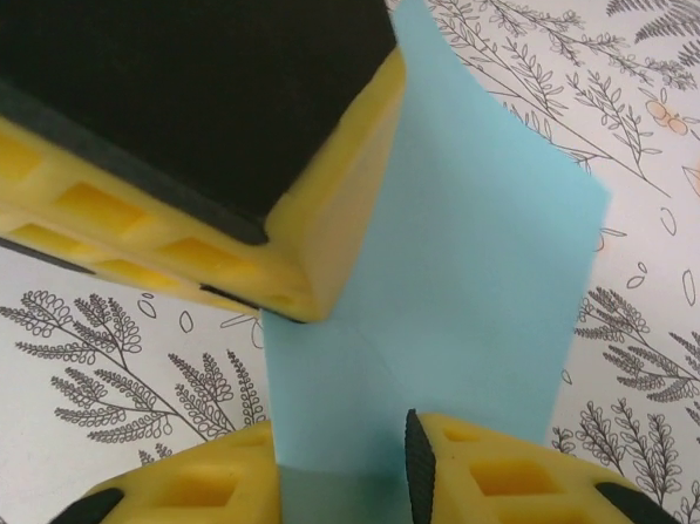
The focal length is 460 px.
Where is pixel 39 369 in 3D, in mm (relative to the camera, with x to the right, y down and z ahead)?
(-72, 25, 105)

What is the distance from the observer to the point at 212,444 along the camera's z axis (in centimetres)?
7.6

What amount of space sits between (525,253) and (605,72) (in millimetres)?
107

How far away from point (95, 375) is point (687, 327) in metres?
0.167

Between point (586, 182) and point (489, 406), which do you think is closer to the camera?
point (489, 406)

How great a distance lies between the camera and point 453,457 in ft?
0.232

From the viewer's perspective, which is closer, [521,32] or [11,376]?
[11,376]

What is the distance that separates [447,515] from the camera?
64 mm

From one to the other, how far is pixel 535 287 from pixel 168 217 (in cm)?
11.7

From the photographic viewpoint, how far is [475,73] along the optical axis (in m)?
0.173

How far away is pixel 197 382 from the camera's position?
0.109 meters

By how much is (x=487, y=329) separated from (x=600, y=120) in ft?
0.351

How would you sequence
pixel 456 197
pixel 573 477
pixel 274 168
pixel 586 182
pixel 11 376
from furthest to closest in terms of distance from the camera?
pixel 586 182, pixel 456 197, pixel 11 376, pixel 573 477, pixel 274 168

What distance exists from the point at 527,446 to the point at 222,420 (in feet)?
0.222

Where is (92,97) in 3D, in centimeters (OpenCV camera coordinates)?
(-1.7, -1.1, 3.0)

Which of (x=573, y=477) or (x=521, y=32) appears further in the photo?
(x=521, y=32)

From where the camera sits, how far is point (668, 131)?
0.177 metres

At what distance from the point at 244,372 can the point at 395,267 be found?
0.045 meters

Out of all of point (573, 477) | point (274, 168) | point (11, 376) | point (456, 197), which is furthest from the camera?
point (456, 197)

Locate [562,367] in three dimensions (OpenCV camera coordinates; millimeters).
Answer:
(59, 29, 127)

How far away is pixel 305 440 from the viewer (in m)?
0.084

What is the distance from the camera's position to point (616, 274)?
0.471 ft

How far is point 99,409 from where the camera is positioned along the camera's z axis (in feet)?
0.339
